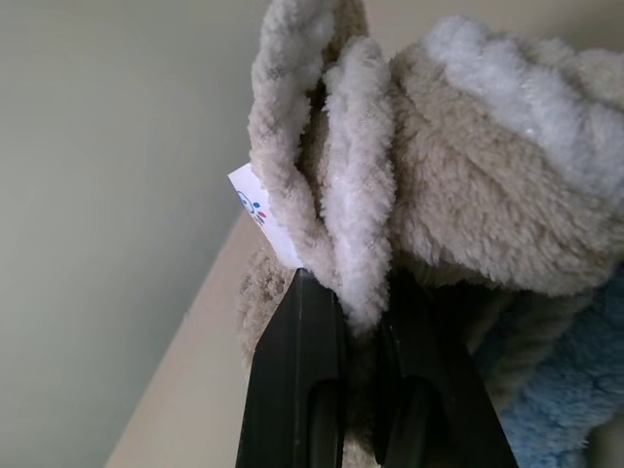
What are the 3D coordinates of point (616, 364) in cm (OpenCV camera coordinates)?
(6.6, 2.8, 8.0)

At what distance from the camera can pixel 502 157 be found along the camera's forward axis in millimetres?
63

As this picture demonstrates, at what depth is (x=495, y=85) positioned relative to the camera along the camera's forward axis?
0.067 metres

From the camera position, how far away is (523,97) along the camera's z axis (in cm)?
6.4

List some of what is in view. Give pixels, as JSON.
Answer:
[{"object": "small white label", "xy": [261, 219]}]

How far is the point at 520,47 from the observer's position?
0.226 feet

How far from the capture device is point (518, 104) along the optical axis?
0.065 meters

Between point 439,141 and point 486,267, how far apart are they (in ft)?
0.077

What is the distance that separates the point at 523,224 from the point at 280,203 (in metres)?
0.041

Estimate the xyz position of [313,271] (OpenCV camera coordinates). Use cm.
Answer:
(0.1, 0.7, 7.2)

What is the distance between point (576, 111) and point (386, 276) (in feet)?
0.132

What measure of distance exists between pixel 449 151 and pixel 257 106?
0.113 feet

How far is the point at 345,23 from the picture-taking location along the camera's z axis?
0.076 metres

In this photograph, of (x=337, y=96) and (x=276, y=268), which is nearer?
(x=337, y=96)

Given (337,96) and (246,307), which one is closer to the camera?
(337,96)

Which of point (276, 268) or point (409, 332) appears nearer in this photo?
point (409, 332)

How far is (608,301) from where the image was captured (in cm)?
7.9

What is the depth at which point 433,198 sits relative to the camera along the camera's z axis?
0.218 ft
